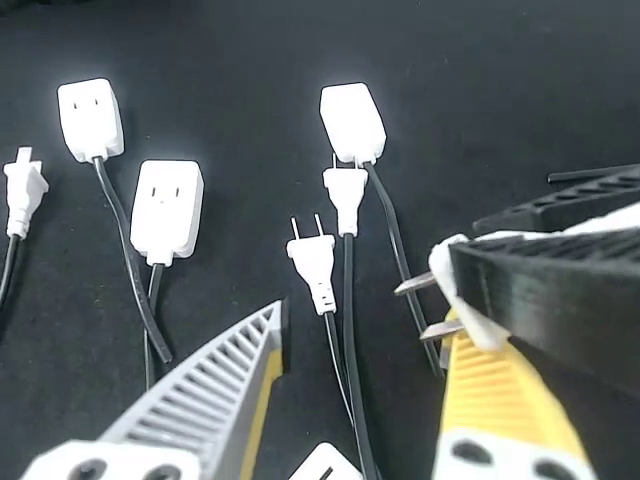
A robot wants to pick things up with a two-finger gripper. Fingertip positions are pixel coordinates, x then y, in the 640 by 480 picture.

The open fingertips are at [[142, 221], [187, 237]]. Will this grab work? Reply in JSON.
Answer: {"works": false, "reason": "too_narrow"}

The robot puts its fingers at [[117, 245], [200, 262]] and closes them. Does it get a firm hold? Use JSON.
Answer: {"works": true}

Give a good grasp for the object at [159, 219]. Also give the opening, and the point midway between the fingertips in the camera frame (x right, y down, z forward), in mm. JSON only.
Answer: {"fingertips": [[106, 231], [229, 224]], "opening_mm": 63, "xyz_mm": [-74, -3, 239]}

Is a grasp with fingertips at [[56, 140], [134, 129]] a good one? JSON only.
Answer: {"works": true}

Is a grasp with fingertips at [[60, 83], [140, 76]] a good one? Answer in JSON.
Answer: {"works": false, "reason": "misses"}

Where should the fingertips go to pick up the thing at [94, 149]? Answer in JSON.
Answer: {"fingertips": [[49, 149], [142, 131]]}

